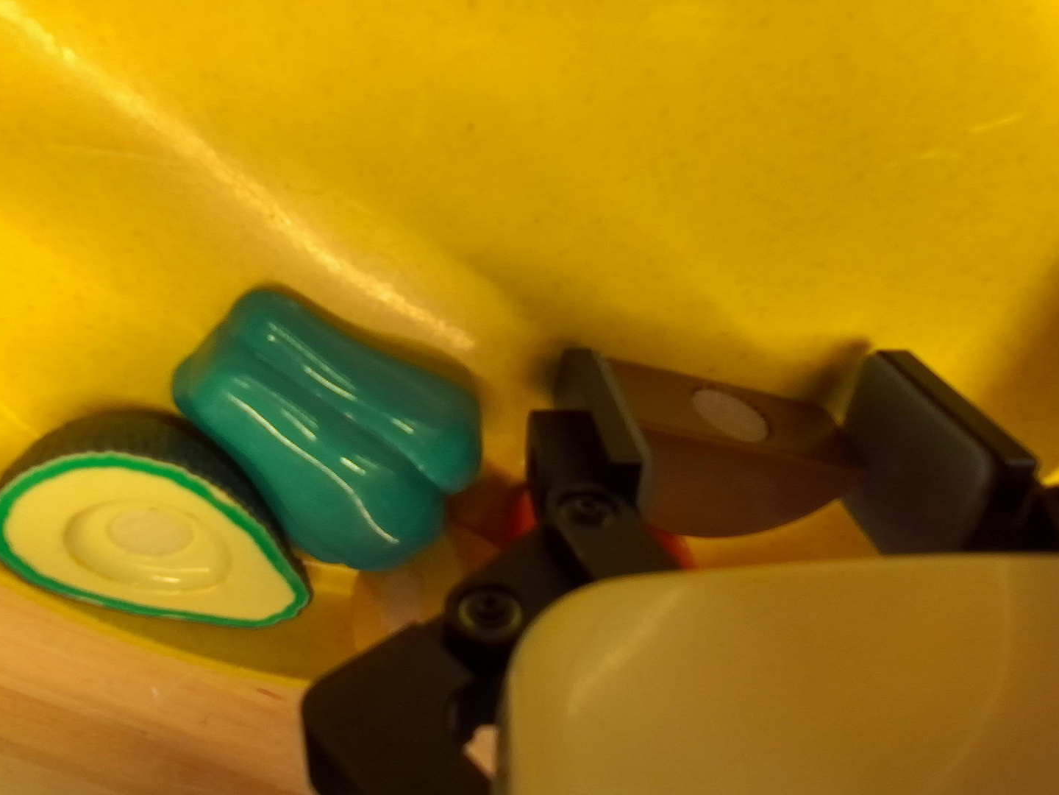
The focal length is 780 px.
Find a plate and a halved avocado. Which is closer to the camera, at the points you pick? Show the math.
Plate: pixel (594, 148), depth ≈ 12.9 cm
Halved avocado: pixel (151, 537), depth ≈ 15.0 cm
Depths: 12.9 < 15.0
Closer: plate
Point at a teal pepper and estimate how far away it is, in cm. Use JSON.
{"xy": [329, 428], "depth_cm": 13.9}
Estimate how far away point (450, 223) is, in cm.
13.6
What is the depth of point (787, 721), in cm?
6.4
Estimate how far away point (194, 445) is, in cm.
14.2
